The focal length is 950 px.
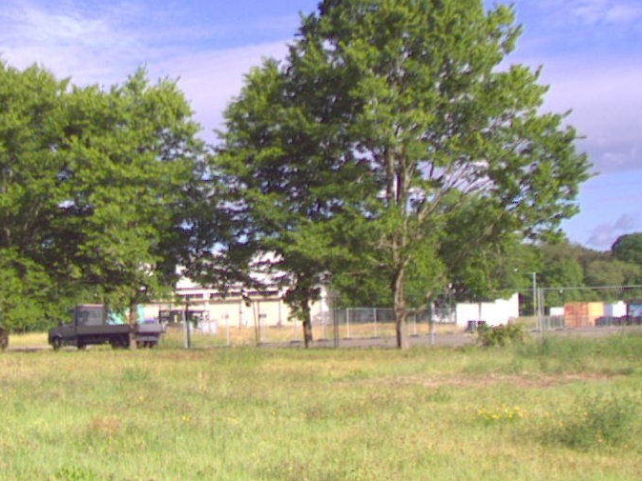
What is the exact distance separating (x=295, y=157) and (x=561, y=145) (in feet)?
28.8

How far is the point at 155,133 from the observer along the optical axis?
33491 millimetres

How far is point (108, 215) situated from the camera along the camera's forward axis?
29849 millimetres

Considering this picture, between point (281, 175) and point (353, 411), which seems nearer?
point (353, 411)

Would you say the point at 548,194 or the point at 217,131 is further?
the point at 217,131

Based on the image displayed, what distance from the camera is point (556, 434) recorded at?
11.0m

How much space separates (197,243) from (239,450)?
83.7ft

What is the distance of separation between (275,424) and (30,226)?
2709 cm

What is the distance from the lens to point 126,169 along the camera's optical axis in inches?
1294

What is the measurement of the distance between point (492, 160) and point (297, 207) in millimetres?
6120

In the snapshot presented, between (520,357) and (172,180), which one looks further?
(172,180)

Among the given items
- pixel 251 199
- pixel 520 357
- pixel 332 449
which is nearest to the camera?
pixel 332 449

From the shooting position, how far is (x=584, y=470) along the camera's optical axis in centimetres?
911

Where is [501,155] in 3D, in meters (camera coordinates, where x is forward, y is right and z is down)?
(25.86, 4.50, -2.08)

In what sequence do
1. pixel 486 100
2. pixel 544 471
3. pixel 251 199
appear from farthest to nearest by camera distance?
pixel 251 199 → pixel 486 100 → pixel 544 471

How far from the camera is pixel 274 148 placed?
2883cm

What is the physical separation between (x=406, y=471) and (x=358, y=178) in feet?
65.4

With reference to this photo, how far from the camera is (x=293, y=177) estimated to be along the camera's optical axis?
96.6 ft

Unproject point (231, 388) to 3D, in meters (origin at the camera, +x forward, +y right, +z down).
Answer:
(17.04, -1.61, 2.59)

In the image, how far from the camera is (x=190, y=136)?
1301 inches

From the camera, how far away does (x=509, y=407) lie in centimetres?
1248

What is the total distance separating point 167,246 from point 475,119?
1202cm

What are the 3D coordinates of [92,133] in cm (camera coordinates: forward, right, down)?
(3314, -806, -370)
